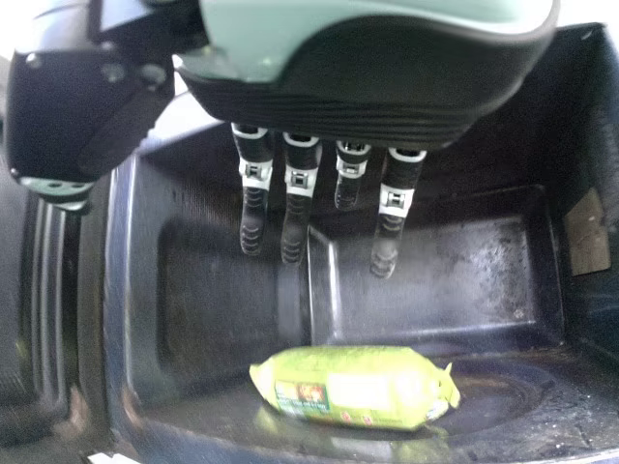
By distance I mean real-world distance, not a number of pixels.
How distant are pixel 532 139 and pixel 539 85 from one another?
0.299ft

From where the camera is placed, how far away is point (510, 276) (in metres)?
0.387

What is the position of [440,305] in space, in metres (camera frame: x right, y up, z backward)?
(0.125, -0.095, -0.416)

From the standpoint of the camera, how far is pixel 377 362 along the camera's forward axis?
217 mm

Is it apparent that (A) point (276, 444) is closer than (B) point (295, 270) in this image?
Yes

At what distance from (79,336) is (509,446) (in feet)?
0.815

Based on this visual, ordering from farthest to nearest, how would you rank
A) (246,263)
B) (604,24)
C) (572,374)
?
(246,263) > (572,374) > (604,24)

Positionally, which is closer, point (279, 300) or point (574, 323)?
point (574, 323)

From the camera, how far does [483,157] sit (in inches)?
12.63

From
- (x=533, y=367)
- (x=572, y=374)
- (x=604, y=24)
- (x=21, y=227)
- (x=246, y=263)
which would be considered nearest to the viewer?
(x=604, y=24)

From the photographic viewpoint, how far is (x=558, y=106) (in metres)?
0.209

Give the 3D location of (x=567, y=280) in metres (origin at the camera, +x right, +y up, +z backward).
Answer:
(0.228, -0.054, -0.314)

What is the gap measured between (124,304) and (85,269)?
35mm

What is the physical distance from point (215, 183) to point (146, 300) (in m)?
0.112

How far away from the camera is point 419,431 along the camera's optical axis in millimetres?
192

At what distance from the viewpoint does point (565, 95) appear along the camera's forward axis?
0.192 meters

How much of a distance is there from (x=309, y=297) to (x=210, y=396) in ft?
0.728

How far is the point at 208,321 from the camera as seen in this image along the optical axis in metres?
0.302

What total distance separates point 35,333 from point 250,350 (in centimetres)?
21.5

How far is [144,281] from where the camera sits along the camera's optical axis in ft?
0.778

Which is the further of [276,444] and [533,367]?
[533,367]

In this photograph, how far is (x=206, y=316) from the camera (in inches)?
11.81

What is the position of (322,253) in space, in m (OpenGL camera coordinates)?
(-0.018, -0.037, -0.484)
